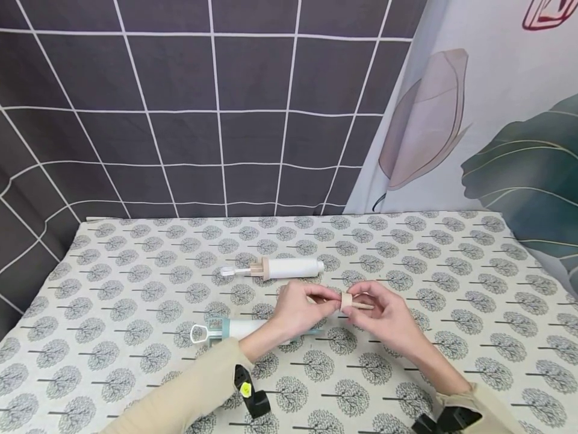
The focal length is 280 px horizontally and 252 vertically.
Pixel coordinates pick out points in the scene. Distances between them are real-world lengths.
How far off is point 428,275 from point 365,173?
264 mm

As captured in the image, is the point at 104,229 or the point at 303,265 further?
the point at 104,229

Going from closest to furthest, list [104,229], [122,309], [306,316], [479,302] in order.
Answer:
[306,316] < [122,309] < [479,302] < [104,229]

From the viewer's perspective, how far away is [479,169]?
2.201 ft

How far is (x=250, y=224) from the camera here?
0.691 meters

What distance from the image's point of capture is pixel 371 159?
0.623 metres

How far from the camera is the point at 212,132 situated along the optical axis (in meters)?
0.529

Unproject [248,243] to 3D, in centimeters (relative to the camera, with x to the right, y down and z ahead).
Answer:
(-9.4, 6.7, 64.4)

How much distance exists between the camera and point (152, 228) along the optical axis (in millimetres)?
655

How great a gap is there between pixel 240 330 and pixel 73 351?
0.283m

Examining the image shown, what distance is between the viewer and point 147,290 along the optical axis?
53.3 cm

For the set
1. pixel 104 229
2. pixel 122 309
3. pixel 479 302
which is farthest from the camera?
pixel 104 229

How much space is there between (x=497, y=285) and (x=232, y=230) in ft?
1.819

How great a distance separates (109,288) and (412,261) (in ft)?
2.056

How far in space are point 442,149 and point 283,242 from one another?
0.387 meters

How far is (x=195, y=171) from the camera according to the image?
1.944 feet

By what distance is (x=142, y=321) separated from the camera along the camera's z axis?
48.8 centimetres

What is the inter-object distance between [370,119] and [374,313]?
1.242 feet

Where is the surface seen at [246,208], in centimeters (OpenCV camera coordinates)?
(-10.7, -2.4, 69.4)

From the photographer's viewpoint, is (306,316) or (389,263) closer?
(306,316)

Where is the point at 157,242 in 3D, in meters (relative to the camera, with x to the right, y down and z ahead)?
(-0.303, 0.065, 0.623)

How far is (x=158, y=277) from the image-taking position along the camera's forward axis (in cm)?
55.5

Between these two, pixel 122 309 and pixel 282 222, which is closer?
pixel 122 309
